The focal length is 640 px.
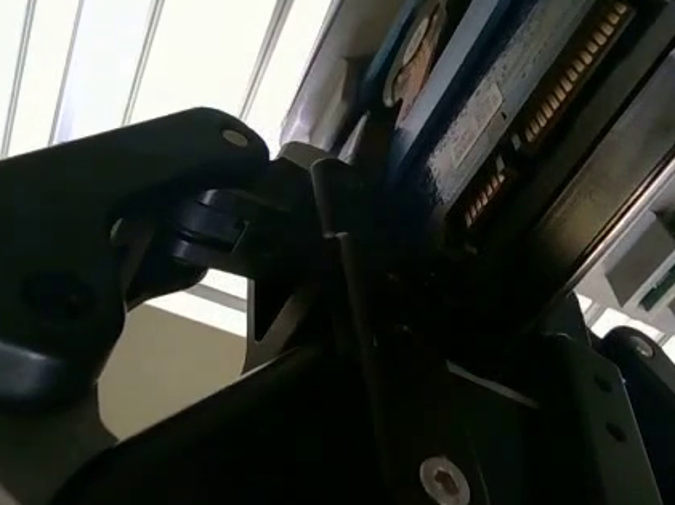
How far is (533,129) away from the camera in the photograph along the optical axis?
0.10 m

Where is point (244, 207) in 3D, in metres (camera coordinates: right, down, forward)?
(-0.015, -0.007, 0.106)

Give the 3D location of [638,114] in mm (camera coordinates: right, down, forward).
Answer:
(43, -20, 86)

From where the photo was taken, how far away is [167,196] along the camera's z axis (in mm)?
94

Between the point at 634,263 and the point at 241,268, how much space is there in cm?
19.1

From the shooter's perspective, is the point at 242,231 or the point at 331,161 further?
the point at 331,161

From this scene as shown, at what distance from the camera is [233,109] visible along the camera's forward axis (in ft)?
0.79

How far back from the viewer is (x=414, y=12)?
175 millimetres

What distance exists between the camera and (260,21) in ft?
0.72

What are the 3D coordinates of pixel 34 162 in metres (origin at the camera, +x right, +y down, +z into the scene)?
(-0.040, -0.012, 0.087)

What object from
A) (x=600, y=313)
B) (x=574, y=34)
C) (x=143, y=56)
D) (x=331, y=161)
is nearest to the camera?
(x=574, y=34)

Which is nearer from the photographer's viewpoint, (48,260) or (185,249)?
(48,260)

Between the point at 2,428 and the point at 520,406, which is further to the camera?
the point at 520,406

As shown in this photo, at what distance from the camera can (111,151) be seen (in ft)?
0.31

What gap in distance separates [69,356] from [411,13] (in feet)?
0.47

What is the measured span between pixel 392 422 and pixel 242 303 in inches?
9.10

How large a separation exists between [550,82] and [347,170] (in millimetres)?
46

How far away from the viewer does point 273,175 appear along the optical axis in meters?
0.12

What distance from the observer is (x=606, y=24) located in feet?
0.28

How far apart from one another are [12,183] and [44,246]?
0.01 metres

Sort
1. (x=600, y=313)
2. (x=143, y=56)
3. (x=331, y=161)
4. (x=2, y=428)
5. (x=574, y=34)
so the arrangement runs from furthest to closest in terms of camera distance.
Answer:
(x=600, y=313)
(x=143, y=56)
(x=331, y=161)
(x=574, y=34)
(x=2, y=428)

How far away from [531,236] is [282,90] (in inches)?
6.08

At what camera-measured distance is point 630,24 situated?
0.08 meters
